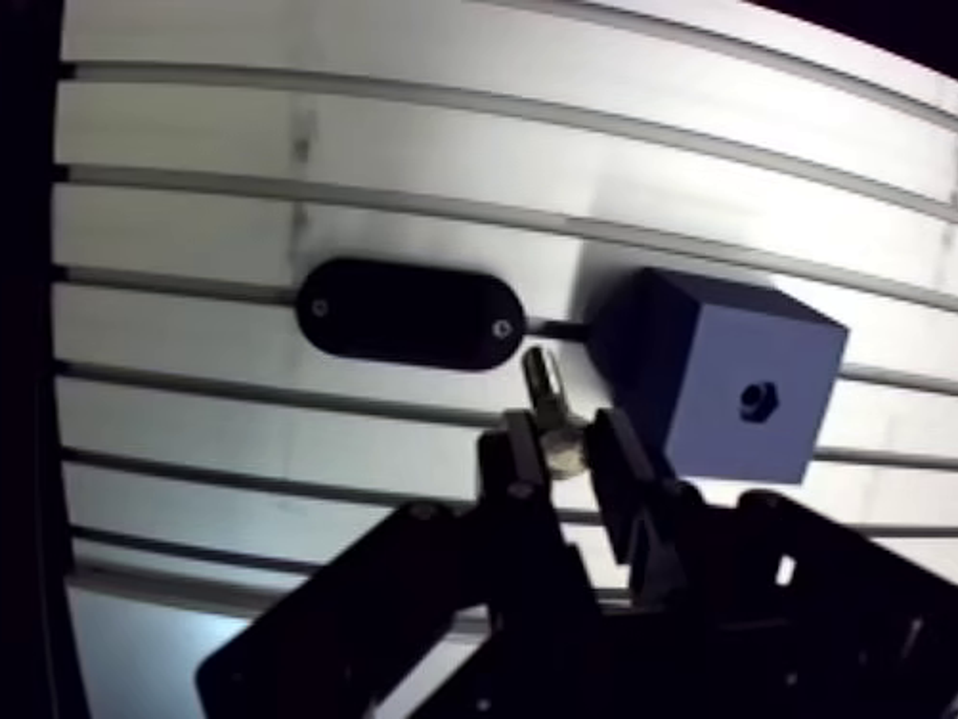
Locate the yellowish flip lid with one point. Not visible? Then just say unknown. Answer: unknown
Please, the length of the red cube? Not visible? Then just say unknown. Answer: unknown
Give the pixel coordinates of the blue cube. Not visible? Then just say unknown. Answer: column 725, row 373
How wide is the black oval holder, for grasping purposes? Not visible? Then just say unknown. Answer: 4.5 centimeters
